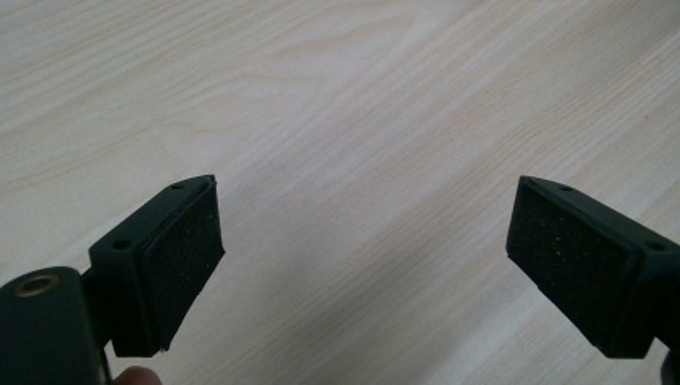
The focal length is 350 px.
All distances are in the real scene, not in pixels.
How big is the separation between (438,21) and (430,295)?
0.13 meters

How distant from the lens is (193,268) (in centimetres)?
8.7

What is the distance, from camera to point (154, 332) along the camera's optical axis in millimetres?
72

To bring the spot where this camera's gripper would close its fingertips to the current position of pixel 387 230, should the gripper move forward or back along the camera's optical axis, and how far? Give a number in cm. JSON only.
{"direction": "forward", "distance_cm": 2.2}

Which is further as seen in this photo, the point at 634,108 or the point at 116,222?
the point at 634,108

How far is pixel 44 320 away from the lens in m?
0.06

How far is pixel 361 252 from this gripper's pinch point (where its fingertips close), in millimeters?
25

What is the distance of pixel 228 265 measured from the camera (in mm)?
128

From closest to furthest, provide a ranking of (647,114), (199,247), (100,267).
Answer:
(100,267), (199,247), (647,114)

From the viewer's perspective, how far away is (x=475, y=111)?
153 millimetres

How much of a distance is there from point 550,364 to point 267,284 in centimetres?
10.3

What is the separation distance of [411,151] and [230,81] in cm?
8.6

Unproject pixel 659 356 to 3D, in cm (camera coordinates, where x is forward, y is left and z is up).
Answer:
(10.5, -9.7, -5.0)

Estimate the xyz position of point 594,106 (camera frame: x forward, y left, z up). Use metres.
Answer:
(0.156, -0.116, 0.039)

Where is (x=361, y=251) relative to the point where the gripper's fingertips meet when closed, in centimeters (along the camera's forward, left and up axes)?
(1.9, 0.2, -1.6)

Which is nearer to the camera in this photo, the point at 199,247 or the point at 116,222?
the point at 199,247

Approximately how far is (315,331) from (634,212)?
5.31 inches

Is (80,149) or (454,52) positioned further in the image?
(454,52)

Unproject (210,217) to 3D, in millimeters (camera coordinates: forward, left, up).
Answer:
(95, 35, -7)

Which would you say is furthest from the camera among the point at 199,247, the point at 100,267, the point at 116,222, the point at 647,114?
the point at 647,114

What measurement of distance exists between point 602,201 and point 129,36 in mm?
221

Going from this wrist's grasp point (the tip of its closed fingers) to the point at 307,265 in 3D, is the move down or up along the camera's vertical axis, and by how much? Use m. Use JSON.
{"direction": "down", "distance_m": 0.021}

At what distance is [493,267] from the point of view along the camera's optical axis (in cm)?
13.0

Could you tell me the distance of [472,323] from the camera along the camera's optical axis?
124mm

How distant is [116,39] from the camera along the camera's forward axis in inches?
6.36

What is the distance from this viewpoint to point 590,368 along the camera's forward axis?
0.12m
